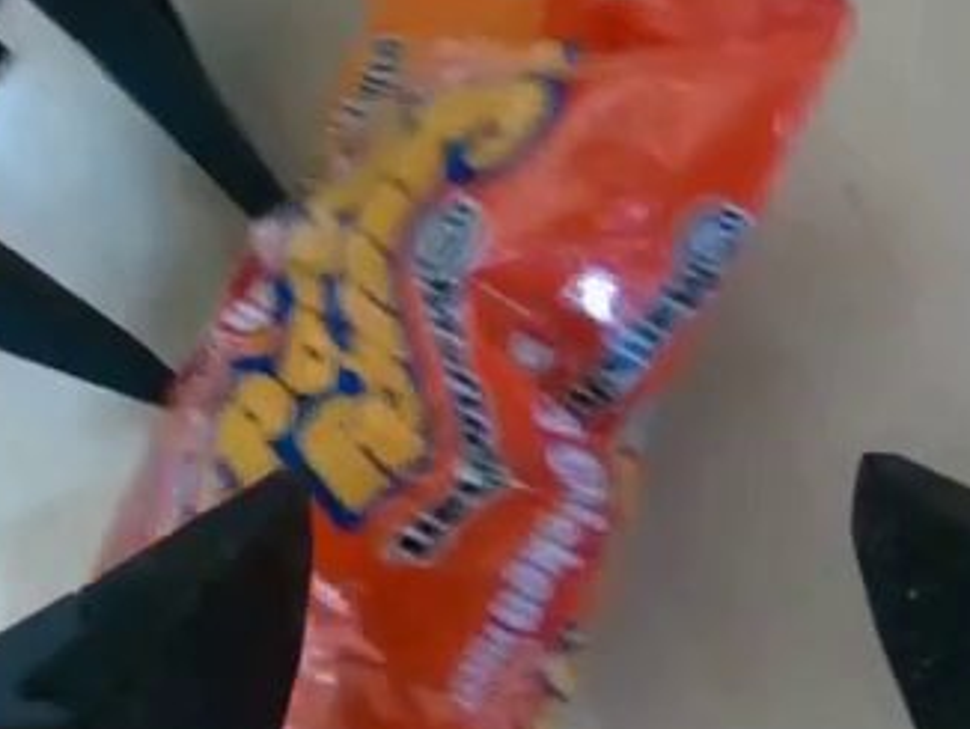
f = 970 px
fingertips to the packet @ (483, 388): 1 cm left; 1 cm up; 2 cm forward.
